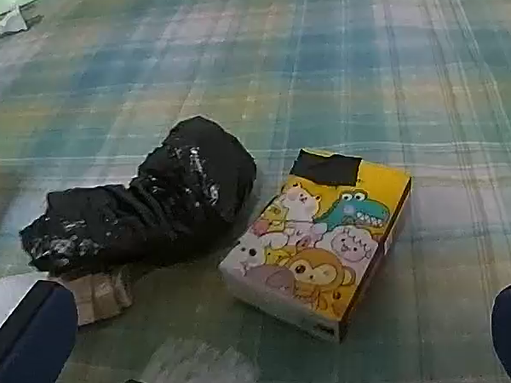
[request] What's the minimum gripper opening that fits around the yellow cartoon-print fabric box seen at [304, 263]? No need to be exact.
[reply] 5 centimeters.
